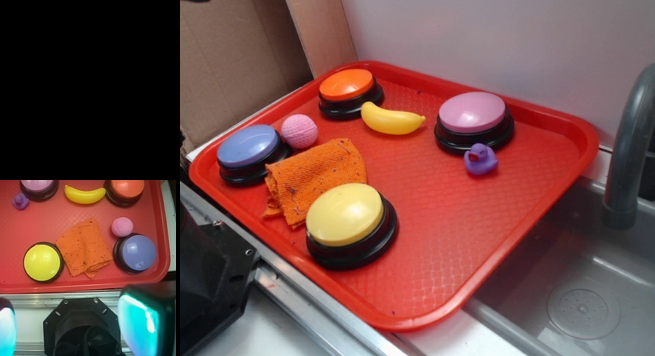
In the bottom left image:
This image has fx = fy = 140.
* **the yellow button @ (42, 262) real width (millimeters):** 71
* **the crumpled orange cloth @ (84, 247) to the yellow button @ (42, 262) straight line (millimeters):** 90
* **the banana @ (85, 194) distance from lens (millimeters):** 285
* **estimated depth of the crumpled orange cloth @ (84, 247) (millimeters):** 283
